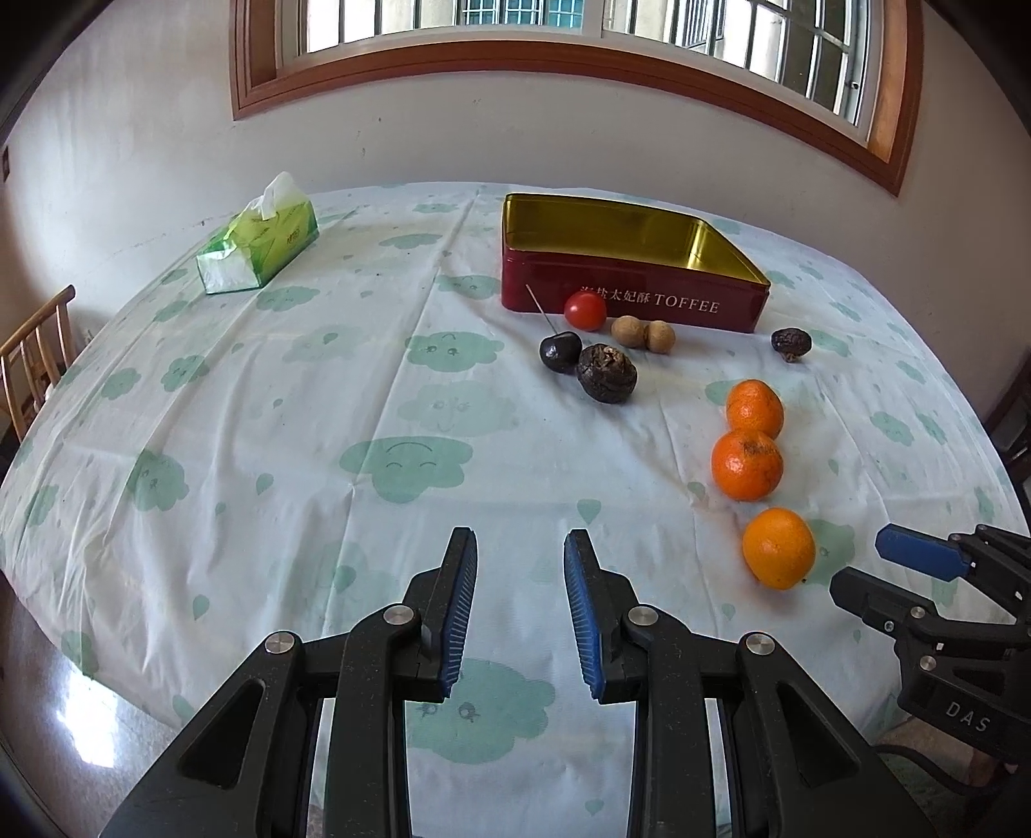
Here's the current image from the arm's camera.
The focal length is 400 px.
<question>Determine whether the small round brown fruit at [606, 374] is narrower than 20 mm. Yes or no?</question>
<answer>No</answer>
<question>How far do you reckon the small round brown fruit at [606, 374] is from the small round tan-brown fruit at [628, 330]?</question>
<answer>~61 mm</answer>
